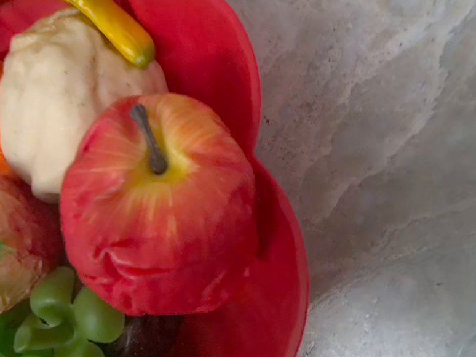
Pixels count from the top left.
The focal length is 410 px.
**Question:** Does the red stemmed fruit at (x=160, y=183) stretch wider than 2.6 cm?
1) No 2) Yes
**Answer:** 2) Yes

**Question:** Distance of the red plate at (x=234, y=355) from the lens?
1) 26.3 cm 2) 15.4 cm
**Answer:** 2) 15.4 cm

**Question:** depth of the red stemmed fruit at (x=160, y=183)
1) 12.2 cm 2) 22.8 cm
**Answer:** 1) 12.2 cm

